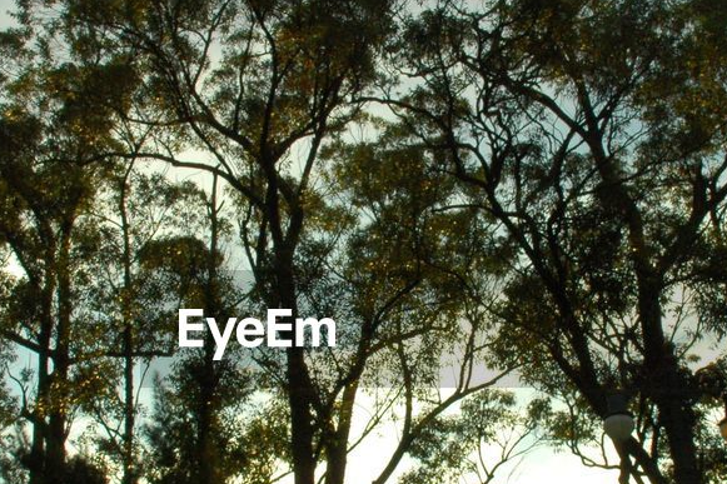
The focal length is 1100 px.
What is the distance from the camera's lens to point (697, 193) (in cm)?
1874

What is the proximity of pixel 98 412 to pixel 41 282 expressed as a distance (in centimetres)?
447

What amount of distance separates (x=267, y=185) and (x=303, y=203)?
184 centimetres

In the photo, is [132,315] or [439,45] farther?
[132,315]

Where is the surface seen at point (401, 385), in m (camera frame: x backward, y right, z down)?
(-24.06, 0.83, 3.18)

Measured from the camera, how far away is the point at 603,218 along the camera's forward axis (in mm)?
18544

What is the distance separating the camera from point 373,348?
22.1 meters

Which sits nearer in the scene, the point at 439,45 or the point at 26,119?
the point at 439,45

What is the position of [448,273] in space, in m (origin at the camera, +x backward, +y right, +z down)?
(-20.73, 1.61, 0.60)

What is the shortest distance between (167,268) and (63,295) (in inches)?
108

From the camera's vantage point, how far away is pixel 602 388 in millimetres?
17855

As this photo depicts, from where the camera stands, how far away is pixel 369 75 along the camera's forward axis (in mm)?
21158

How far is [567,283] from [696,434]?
3933mm

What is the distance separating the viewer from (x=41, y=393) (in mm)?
23690

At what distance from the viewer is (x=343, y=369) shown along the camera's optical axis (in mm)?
21968

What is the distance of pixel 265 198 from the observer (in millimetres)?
22784

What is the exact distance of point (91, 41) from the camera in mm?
22390

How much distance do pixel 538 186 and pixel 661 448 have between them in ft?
16.9

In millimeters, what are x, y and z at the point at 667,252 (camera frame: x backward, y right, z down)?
(-18311, 5075, 174)

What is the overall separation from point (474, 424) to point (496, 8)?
33.5ft

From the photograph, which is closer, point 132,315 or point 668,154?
point 668,154
